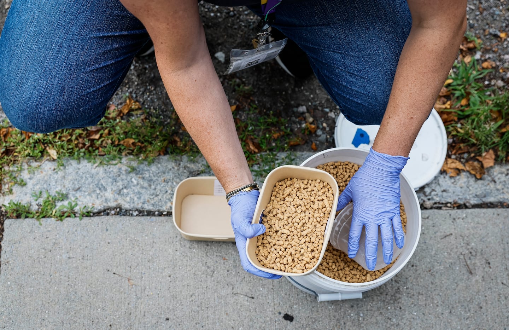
Query: What's the end-to-end length of the beige plastic tray at pixel (266, 198) (inches)? Tell me briefly.
Result: Around 8.6 inches, longest side.
Query: The white plastic bucket: how wide (inches)? Tell me briefly.
Result: I'd put it at 11.8 inches.
Query: How long is the purple latex glove at pixel (375, 205) at its longest point (inches)? Tell me briefly.
Result: Somewhere around 9.1 inches.
